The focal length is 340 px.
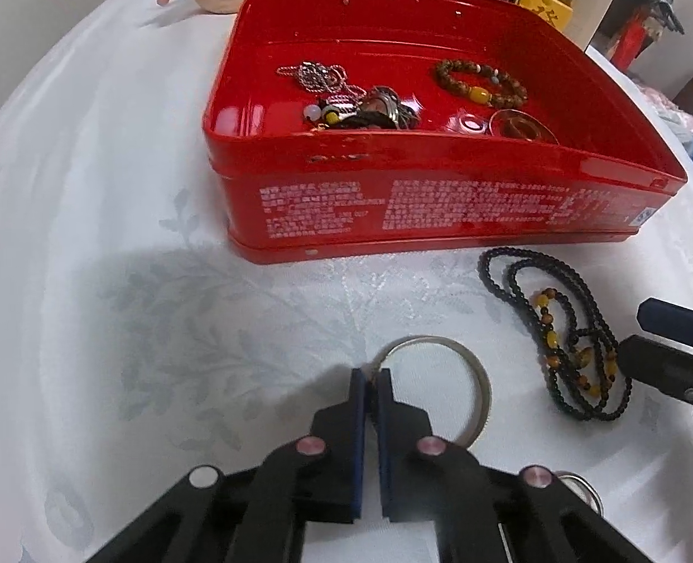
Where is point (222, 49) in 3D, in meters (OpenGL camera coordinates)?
(-0.110, 0.201, -0.233)

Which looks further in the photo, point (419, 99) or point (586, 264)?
point (419, 99)

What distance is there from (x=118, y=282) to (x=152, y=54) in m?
0.253

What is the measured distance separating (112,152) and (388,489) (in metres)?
0.232

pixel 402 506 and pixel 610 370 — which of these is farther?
pixel 610 370

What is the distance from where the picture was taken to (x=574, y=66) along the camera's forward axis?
0.188 metres

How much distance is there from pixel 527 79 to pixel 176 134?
0.958ft

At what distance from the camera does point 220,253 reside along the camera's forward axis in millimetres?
144

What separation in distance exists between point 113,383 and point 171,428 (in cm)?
3.4

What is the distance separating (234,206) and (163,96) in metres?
0.171

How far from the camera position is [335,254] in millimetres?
144

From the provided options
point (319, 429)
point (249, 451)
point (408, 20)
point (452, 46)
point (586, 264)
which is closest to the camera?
point (319, 429)

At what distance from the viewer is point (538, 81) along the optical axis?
23.2cm

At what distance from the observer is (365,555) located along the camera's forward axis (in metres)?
0.094

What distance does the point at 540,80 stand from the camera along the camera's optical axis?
22.9 cm

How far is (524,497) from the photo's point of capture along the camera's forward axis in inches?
2.24

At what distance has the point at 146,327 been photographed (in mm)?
127

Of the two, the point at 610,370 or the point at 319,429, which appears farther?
the point at 610,370

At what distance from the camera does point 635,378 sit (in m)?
0.099

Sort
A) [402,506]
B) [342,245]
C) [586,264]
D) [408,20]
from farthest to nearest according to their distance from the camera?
[408,20], [586,264], [342,245], [402,506]

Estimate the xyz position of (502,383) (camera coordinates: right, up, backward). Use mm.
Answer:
(64, -42, -127)

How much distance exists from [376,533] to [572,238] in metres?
0.174

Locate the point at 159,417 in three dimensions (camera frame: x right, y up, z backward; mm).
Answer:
(-74, -51, -111)
